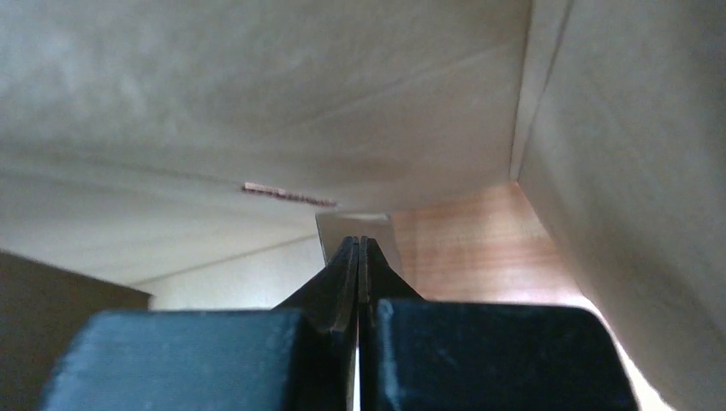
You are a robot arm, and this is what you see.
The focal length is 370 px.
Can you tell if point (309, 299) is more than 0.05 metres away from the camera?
Yep.

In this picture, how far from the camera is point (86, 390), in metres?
0.030 metres.

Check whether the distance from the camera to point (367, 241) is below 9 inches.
Yep.

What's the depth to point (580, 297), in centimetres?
15.8 centimetres.

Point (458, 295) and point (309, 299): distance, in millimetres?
111 millimetres.

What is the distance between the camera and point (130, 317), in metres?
0.034 metres.

